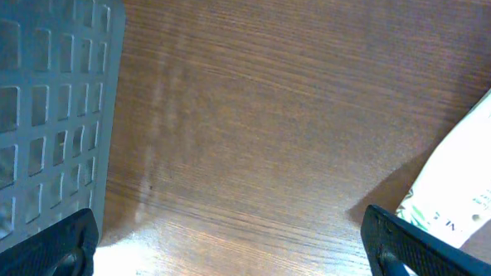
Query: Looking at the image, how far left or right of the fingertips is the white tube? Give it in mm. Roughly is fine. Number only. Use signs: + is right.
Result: +202
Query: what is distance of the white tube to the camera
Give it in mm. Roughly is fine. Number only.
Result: 247
